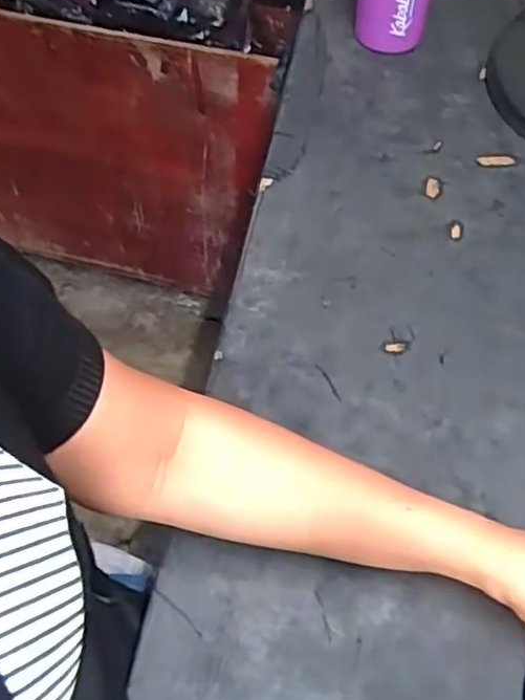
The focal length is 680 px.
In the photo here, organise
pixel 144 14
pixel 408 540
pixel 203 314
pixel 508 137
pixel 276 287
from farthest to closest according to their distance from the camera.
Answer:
1. pixel 203 314
2. pixel 144 14
3. pixel 508 137
4. pixel 276 287
5. pixel 408 540

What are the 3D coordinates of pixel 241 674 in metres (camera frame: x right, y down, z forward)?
(-0.012, 0.187, 0.403)

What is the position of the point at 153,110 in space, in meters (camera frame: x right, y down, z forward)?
(-0.183, -0.403, 1.123)

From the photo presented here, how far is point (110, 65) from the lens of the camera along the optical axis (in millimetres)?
1075

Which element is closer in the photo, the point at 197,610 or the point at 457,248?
the point at 197,610

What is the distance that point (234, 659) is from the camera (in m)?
0.407

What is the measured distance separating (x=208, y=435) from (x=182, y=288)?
1.168 m

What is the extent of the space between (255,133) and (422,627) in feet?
2.860

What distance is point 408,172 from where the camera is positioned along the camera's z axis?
64.0 centimetres

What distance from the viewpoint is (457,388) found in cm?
50.6

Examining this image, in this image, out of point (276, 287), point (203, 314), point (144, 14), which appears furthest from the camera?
point (203, 314)

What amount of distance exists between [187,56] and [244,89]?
0.100 m

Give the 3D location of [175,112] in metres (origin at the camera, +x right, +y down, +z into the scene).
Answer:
(-0.145, -0.396, 1.113)

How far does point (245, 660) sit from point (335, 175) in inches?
16.56

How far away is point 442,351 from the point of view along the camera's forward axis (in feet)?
1.724

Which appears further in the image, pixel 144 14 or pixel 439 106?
pixel 144 14

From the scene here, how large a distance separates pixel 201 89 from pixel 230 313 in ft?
2.127

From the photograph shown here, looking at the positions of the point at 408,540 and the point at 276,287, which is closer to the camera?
the point at 408,540

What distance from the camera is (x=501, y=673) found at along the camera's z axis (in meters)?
0.398

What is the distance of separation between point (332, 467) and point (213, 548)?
97 millimetres

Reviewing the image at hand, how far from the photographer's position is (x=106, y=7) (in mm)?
1272

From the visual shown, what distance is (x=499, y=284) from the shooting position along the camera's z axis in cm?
56.5

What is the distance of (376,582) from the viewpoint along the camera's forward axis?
43.0cm
